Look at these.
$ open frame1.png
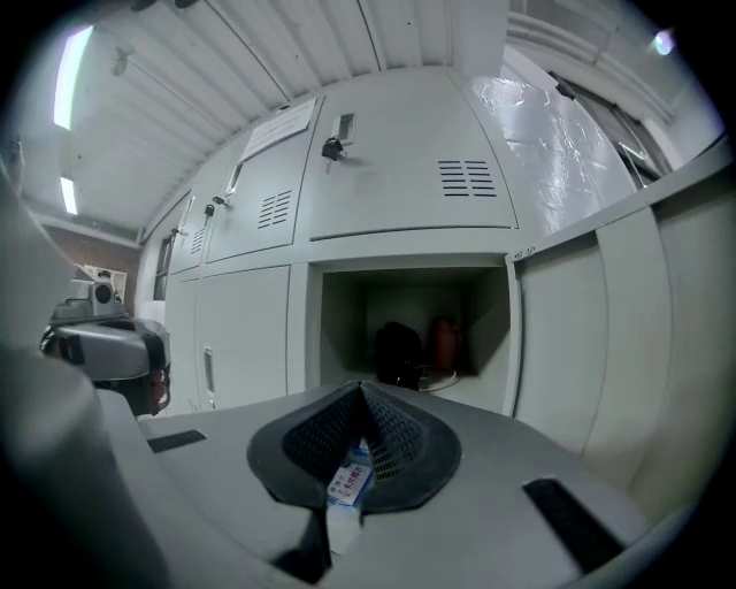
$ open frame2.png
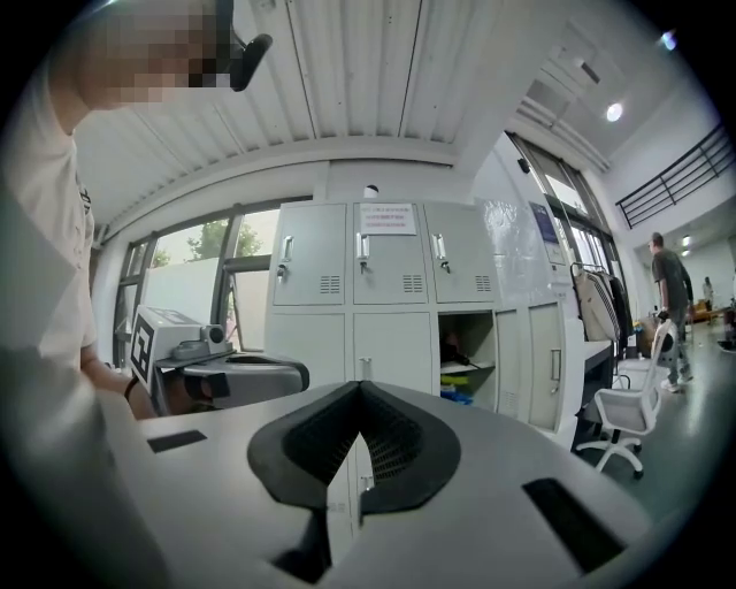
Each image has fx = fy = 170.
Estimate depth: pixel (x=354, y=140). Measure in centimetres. 122.9
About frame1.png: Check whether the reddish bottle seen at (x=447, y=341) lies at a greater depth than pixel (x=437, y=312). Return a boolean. False
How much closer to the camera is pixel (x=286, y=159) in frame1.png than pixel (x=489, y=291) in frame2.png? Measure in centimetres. 33.3
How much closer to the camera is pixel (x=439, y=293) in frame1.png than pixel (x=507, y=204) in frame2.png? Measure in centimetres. 24.3
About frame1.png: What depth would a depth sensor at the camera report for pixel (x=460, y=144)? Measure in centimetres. 18.5
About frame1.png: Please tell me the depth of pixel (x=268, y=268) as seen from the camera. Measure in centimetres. 24.4
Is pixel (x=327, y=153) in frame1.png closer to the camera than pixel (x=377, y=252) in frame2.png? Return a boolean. True
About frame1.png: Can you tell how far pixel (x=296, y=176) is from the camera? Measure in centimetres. 25.6
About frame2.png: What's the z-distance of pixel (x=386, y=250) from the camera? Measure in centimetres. 63.5
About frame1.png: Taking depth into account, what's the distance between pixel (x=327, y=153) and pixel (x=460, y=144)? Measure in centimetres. 18.9
